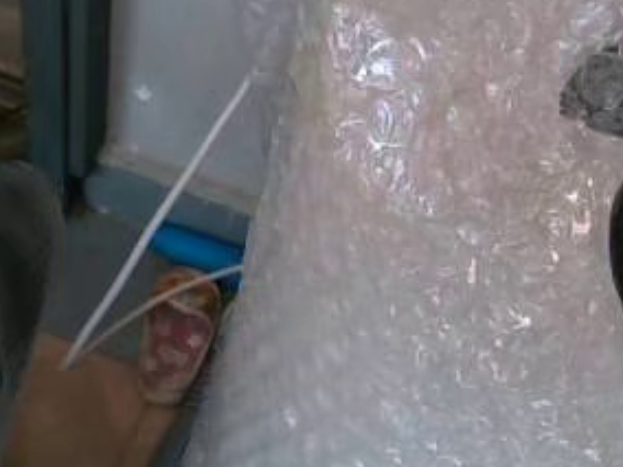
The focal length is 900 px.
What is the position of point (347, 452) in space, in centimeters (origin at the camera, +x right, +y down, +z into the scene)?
(1.0, 6.1, 25.6)

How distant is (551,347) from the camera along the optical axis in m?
0.207

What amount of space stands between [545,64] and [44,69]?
32.71 inches

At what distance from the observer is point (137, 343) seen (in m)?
0.954

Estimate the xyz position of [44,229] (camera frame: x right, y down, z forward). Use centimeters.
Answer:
(-3.1, 0.0, 10.4)

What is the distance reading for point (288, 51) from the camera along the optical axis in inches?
9.18

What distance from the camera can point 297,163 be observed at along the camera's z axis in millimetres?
227

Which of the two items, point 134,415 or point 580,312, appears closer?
point 580,312

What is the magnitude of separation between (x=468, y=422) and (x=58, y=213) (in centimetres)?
14.6

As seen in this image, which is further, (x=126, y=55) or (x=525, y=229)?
(x=126, y=55)

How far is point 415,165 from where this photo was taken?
0.198 m

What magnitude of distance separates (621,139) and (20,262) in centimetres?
12.3

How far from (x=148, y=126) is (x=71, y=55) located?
0.381ft

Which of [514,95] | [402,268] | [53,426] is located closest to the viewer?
[514,95]

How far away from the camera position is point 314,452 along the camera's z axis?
0.875ft

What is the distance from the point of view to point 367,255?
0.719 feet

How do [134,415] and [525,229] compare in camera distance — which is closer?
[525,229]

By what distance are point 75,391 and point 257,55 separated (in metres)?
0.735

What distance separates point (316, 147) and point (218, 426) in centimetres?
14.6

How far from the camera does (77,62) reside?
909 mm

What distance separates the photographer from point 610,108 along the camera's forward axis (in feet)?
0.563

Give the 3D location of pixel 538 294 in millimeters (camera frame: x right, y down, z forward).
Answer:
(50, 14, 201)

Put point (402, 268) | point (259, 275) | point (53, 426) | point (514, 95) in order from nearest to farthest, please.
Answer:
1. point (514, 95)
2. point (402, 268)
3. point (259, 275)
4. point (53, 426)
